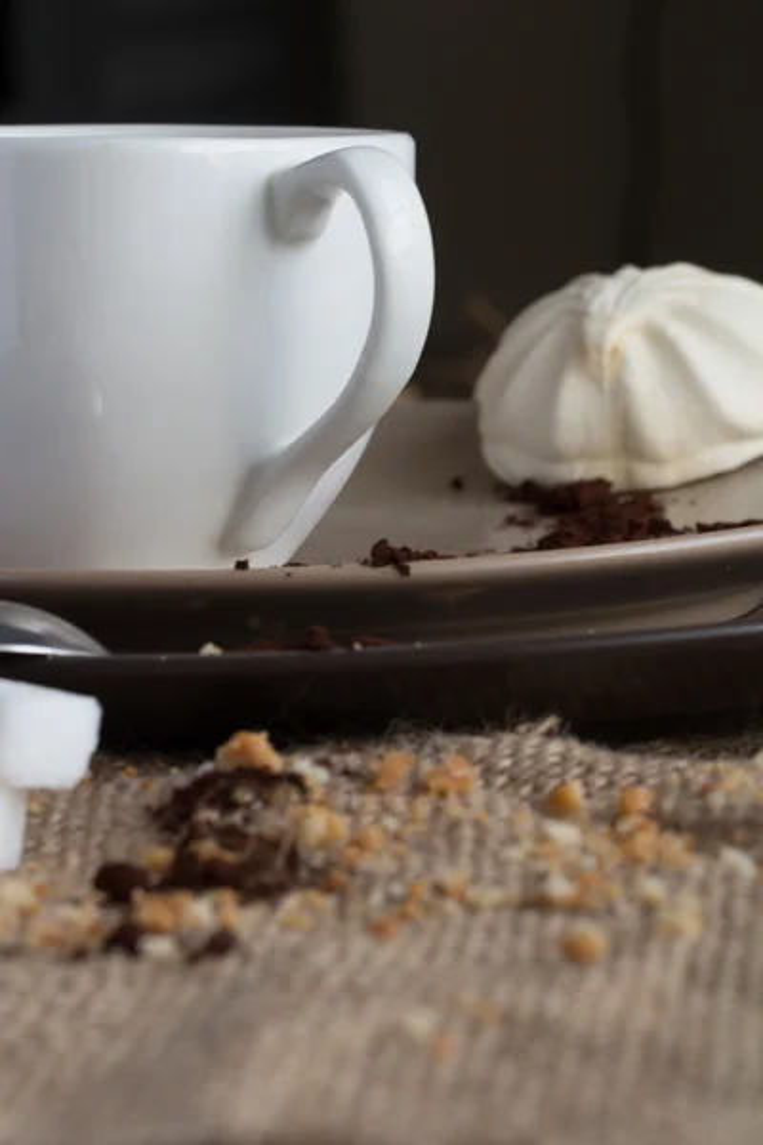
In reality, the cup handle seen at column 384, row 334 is 2.5 cm wide.
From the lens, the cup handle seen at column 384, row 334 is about 34.8 cm away.
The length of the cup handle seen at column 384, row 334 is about 5.6 cm.
